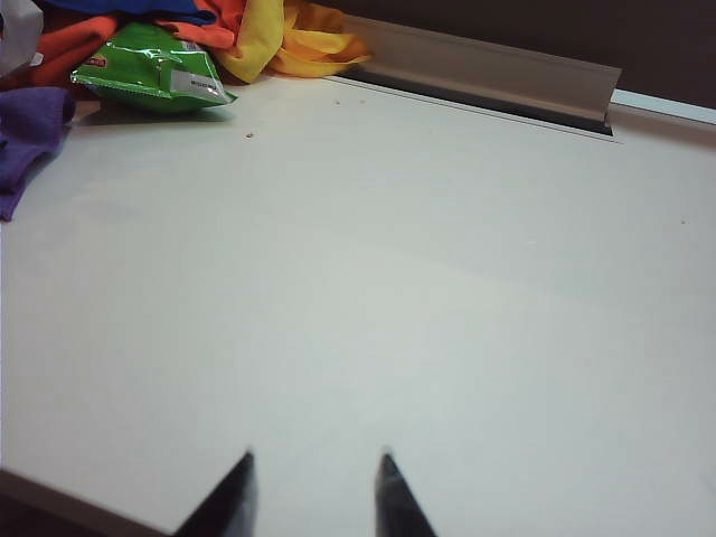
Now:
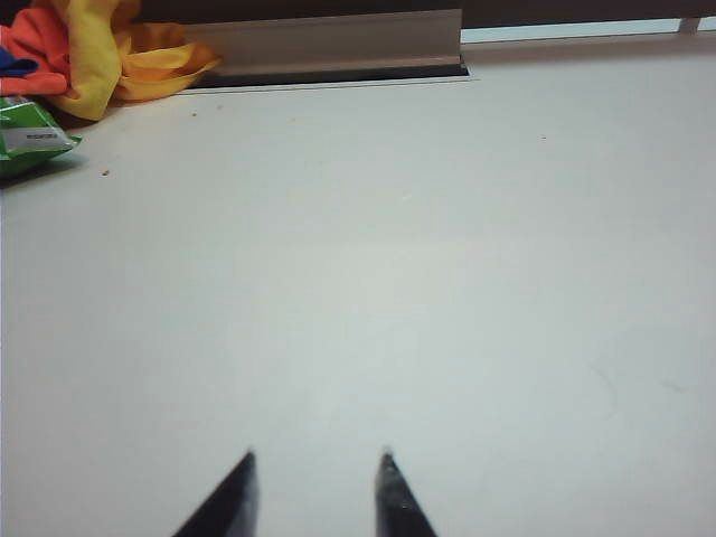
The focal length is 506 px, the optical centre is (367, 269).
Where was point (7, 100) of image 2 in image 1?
[183, 44]
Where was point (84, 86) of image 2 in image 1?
[247, 48]
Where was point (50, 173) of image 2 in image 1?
[201, 122]
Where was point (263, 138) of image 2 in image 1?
[399, 142]
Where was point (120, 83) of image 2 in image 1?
[277, 54]
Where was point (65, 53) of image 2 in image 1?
[239, 12]
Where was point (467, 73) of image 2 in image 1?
[610, 133]
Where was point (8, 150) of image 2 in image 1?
[172, 90]
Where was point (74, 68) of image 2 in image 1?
[243, 29]
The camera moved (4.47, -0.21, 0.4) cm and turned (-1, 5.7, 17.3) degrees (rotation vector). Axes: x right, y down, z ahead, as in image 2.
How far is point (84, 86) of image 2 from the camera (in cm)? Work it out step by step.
Match in image 1: (247, 48)
Lens distortion: small
Corrected for the turn = (247, 48) rotated by (1, -5.7, -17.3) degrees = (127, 85)
Shift in x = 127 - 84 = 43 px
Pixels from centre = 127 - 367 = -240 px
Depth = (focal length * move right - pixels from centre * move ahead) / shift = (506 * 4.47 - (-240) * 0.4) / 43 = (2261.82 - (-96)) / 43 = 2357.82 / 43 = 54.8 cm
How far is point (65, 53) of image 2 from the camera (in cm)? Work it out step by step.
Match in image 1: (239, 12)
Lens distortion: small
Corrected for the turn = (239, 12) rotated by (1, -5.7, -17.3) degrees = (107, 51)
Shift in x = 107 - 65 = 42 px
Pixels from centre = 107 - 367 = -260 px
Depth = (focal length * move right - pixels from centre * move ahead) / shift = (506 * 4.47 - (-260) * 0.4) / 42 = (2261.82 - (-104)) / 42 = 2365.82 / 42 = 56.3 cm
